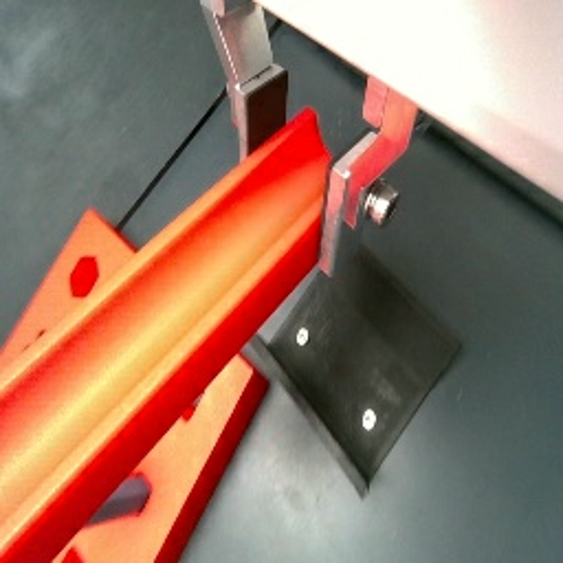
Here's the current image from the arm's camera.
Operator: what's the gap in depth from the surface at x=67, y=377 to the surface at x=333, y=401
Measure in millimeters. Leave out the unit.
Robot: 176
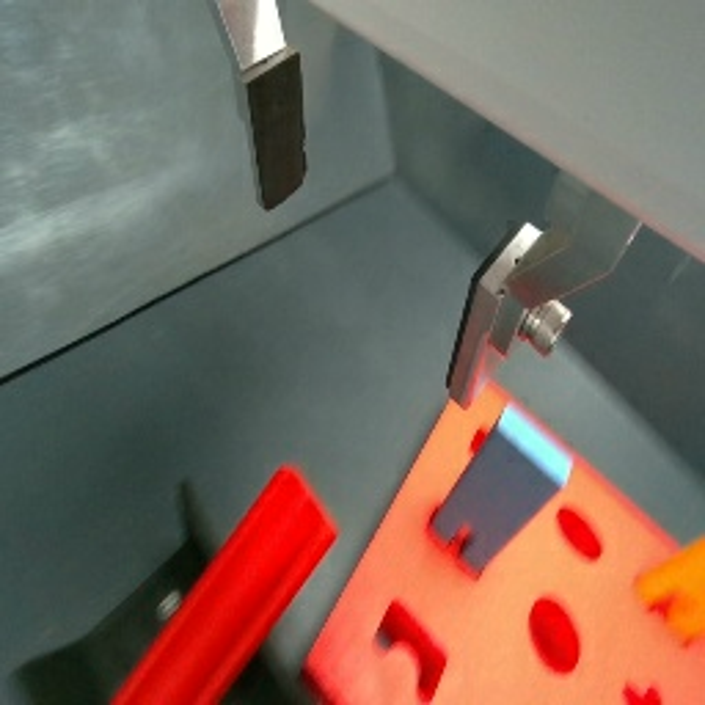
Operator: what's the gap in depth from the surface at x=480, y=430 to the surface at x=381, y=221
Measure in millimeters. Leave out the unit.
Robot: 185
